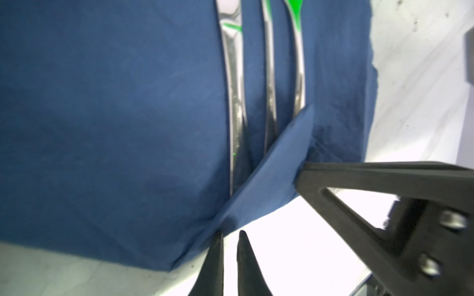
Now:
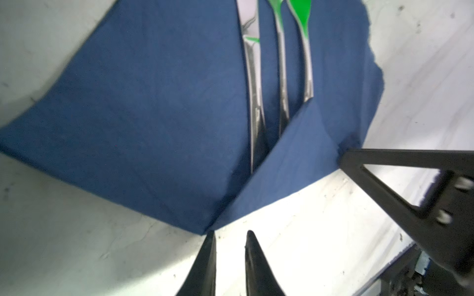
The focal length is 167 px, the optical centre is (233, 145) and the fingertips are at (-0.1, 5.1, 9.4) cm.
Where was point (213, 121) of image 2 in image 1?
[181, 129]
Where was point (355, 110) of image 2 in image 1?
[357, 115]
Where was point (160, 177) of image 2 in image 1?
[105, 205]
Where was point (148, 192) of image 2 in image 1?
[85, 227]
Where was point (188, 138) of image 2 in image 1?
[146, 151]
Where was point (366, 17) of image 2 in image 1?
[368, 7]
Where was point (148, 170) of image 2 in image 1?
[86, 197]
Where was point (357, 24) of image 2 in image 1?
[358, 14]
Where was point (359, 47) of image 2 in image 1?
[361, 41]
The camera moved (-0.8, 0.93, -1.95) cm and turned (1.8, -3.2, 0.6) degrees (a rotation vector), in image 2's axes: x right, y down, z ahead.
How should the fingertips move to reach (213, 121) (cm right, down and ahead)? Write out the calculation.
Same point in image 1: (181, 129)
Lens distortion: small
Corrected for the turn = (181, 129) rotated by (-1.8, 3.2, -0.6) degrees = (191, 135)
Shift in x = 191 - 213 = -22 px
Pixels from centre = 191 - 233 = -42 px
Depth = (focal length × move right - pixels from centre × move ahead) / shift = (167 × (-0.8) - (-42) × (-1.95)) / (-22) = (-133.6 - 81.9) / (-22) = -215.5 / (-22) = 9.8 cm
Right of the camera = (x - centre x) × depth / focal length = (213 - 233) × 9.8 / 167 = -1.2 cm
Down from the camera = (y - centre y) × depth / focal length = (121 - 145) × 9.8 / 167 = -1.4 cm
From the fingertips = (right, down, depth) - fingertips = (-1.2, -1.4, 9.8) - (-0.1, 5.1, 9.4) = (-1.1, -6.5, 0.4) cm
Would closing now pinch that exact spot? no
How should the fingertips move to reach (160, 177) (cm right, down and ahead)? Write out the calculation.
Same point in image 1: (105, 205)
Lens distortion: small
Corrected for the turn = (105, 205) rotated by (-1.8, 3.2, -0.6) degrees = (118, 210)
Shift in x = 118 - 160 = -42 px
Pixels from centre = 118 - 233 = -115 px
Depth = (focal length × move right - pixels from centre × move ahead) / shift = (167 × (-0.8) - (-115) × (-1.95)) / (-42) = (-133.6 - 224.25) / (-42) = -357.85 / (-42) = 8.5 cm
Right of the camera = (x - centre x) × depth / focal length = (160 - 233) × 8.5 / 167 = -3.7 cm
Down from the camera = (y - centre y) × depth / focal length = (177 - 145) × 8.5 / 167 = 1.6 cm
From the fingertips = (right, down, depth) - fingertips = (-3.7, 1.6, 8.5) - (-0.1, 5.1, 9.4) = (-3.6, -3.5, -0.9) cm
Would closing now pinch that exact spot? no
